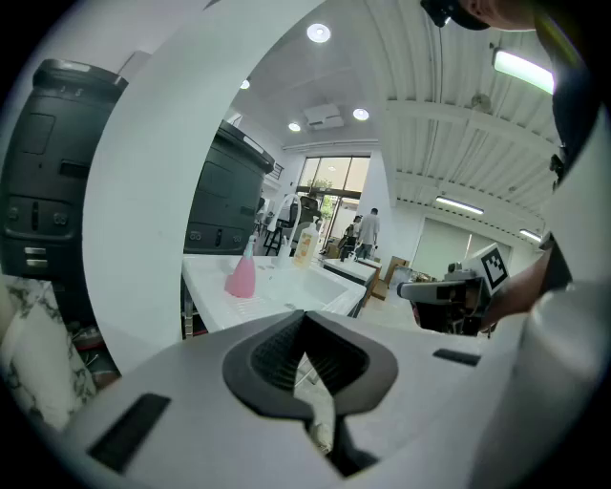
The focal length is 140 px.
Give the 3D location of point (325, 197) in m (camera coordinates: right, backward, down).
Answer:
(0.835, -5.918, -1.935)

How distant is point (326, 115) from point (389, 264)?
5616mm

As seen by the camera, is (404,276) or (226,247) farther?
(404,276)

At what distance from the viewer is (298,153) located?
6.468 metres

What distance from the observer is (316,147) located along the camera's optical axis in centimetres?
577.0

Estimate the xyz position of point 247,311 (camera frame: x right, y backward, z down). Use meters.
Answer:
(-0.169, -0.383, 0.204)

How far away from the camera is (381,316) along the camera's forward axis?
7.398 ft

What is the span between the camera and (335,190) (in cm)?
567.0

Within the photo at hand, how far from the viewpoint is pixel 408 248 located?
13.644 feet

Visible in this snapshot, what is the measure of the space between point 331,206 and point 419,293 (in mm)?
5845

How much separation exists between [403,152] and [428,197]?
212.8 centimetres

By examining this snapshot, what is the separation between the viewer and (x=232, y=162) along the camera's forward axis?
0.552 meters

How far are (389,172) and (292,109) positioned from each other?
431.5cm

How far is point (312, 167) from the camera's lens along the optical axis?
630.2cm

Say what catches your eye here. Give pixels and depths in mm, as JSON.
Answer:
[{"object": "pink spray bottle", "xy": [242, 276], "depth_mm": 437}]

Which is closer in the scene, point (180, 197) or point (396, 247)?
point (180, 197)

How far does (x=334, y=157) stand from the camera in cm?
578.4

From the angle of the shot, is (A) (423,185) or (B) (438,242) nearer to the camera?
(A) (423,185)
